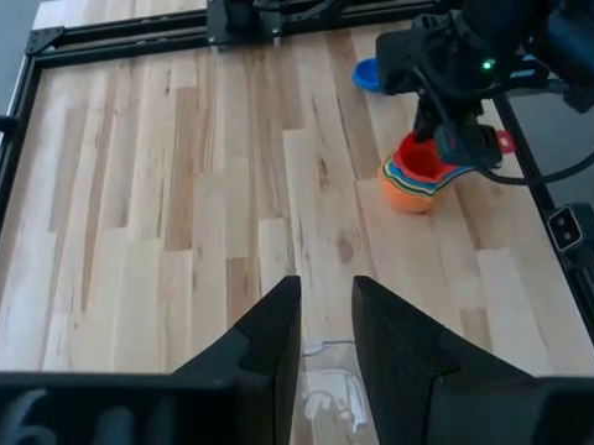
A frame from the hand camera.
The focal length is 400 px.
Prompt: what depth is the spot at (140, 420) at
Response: Looks like 0.036 metres.

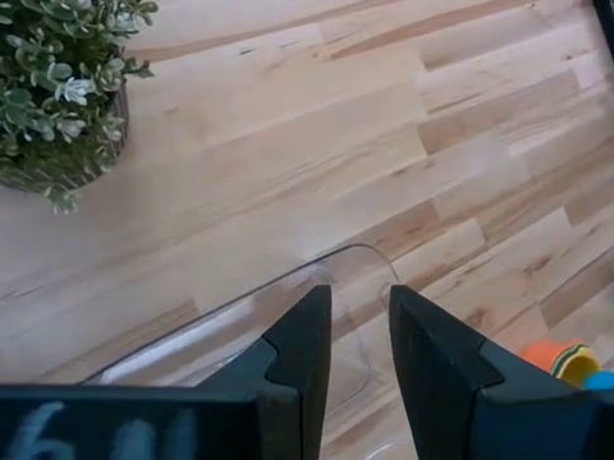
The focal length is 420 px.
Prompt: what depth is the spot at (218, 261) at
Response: Looks like 0.388 metres.

